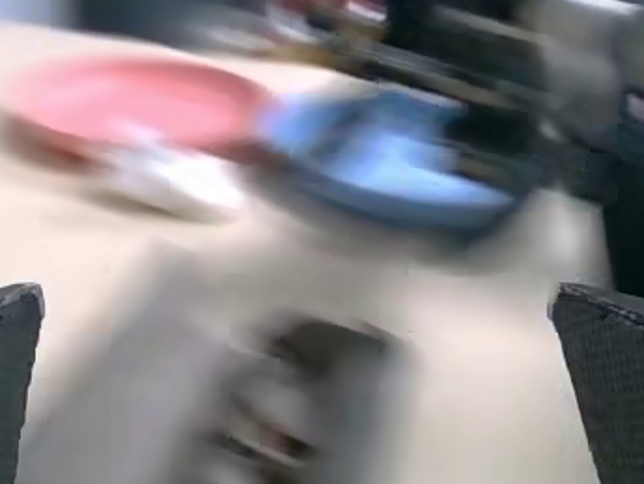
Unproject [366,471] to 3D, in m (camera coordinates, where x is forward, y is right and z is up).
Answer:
(0.264, 0.015, -0.082)

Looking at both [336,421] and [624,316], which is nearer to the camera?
[624,316]

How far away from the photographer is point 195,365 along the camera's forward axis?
0.300 meters

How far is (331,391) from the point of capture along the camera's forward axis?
267 millimetres

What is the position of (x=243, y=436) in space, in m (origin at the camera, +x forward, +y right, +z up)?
(0.249, -0.027, -0.066)

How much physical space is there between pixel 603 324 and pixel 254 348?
0.777 ft

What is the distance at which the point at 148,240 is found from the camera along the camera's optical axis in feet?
1.299

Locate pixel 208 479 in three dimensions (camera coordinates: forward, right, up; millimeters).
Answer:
(235, -37, -77)

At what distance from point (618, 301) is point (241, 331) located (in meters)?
0.246

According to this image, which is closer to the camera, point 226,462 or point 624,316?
point 624,316

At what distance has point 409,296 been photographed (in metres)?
0.378

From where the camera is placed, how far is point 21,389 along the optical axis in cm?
8.8

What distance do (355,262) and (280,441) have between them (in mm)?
168

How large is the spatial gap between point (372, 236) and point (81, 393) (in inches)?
8.26

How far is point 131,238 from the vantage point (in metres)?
0.394

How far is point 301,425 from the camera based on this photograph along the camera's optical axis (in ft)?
0.831

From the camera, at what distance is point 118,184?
1.394 feet

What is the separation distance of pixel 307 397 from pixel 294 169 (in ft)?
0.762

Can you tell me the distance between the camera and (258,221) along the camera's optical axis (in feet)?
1.416

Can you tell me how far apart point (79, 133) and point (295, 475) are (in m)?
0.343
